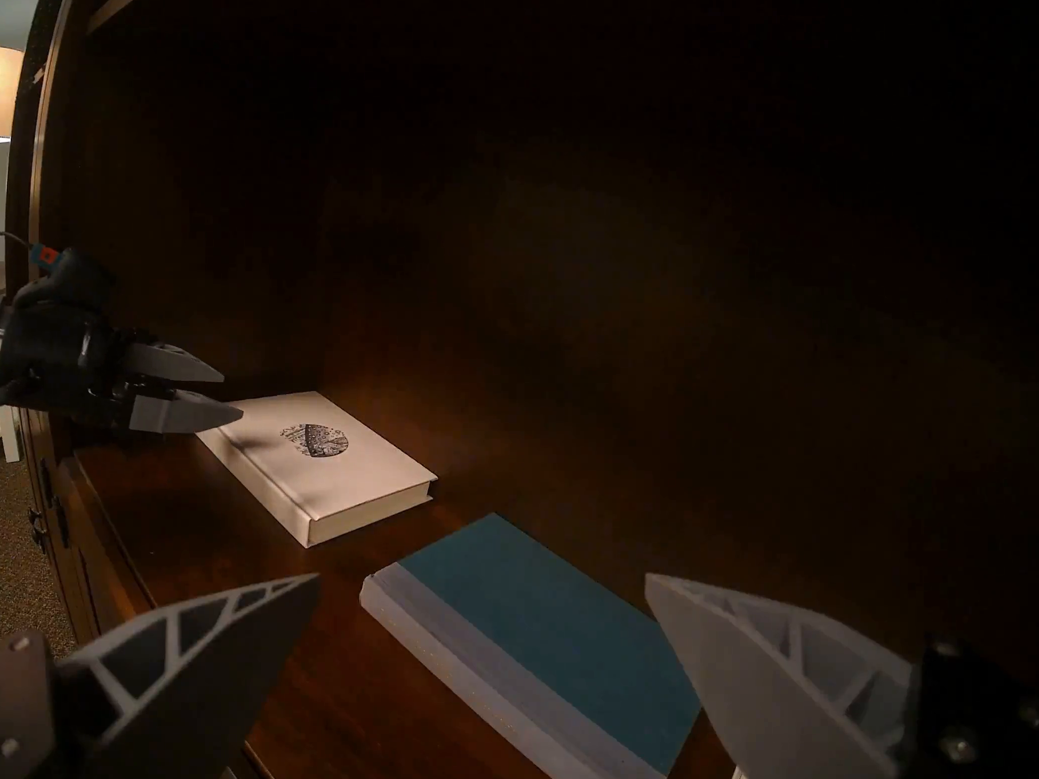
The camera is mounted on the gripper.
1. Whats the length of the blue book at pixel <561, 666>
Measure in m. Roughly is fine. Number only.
0.24
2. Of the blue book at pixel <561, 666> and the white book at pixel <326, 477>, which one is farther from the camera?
white book
